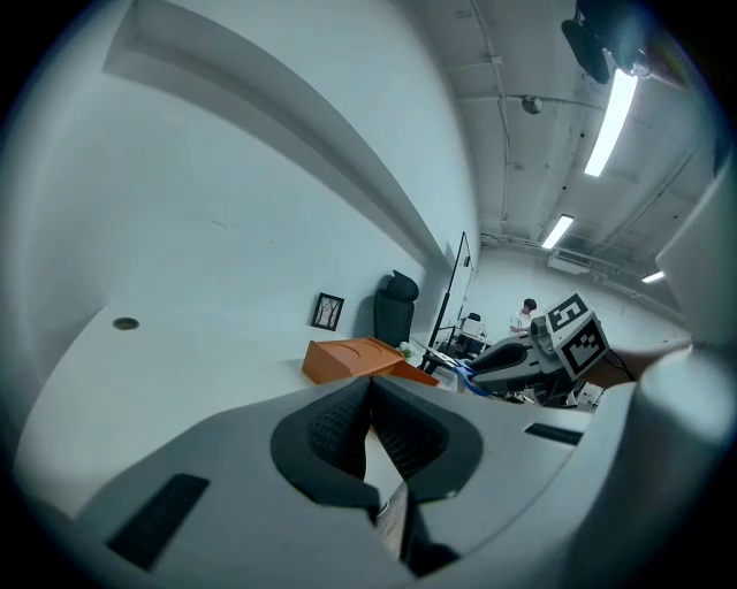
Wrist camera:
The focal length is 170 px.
<question>When you look at this photo, can you tell me which of the two, the spot at pixel (320, 299) or the pale grey wall at (230, 173), is positioned farther away from the camera that took it?</question>
<answer>the spot at pixel (320, 299)</answer>
<question>Report the depth value at the spot at pixel (491, 292). (Unit: centimeters)</question>
<answer>480.5 cm</answer>
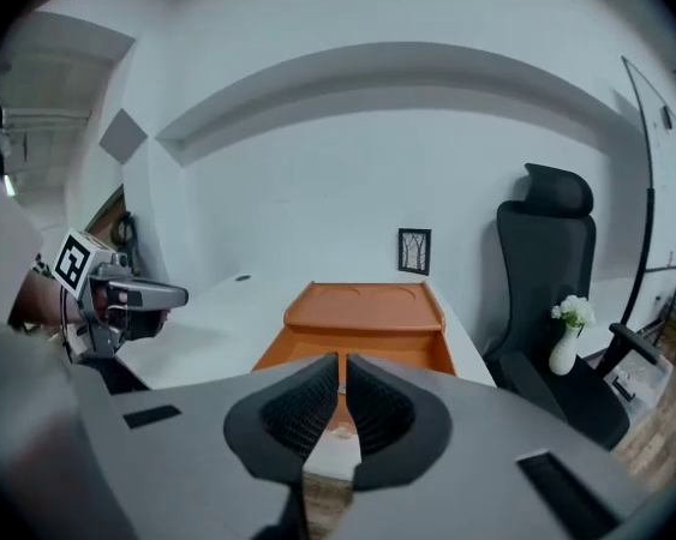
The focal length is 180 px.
<question>When you look at this photo, can you tell me which of the two, the box at (363, 311) or the spot at pixel (246, 123), is positioned farther away from the camera that took it?</question>
<answer>the spot at pixel (246, 123)</answer>
<question>Report the depth value at the spot at pixel (238, 205). (Unit: centimeters)</question>
<answer>71.3 cm</answer>
